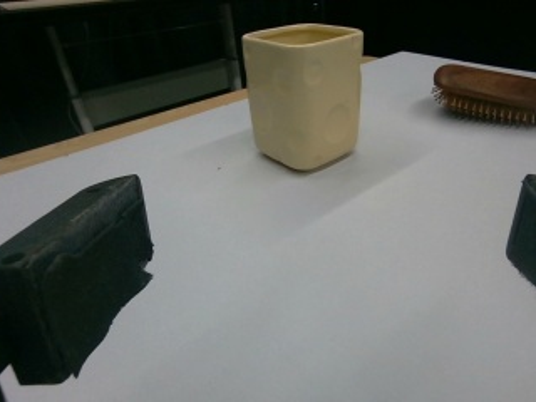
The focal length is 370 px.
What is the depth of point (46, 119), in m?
1.459
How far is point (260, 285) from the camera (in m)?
0.221
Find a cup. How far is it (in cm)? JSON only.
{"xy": [302, 56], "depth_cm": 26.6}
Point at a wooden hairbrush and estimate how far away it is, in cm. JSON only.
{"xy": [489, 96], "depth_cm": 38.9}
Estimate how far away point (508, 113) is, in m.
0.397
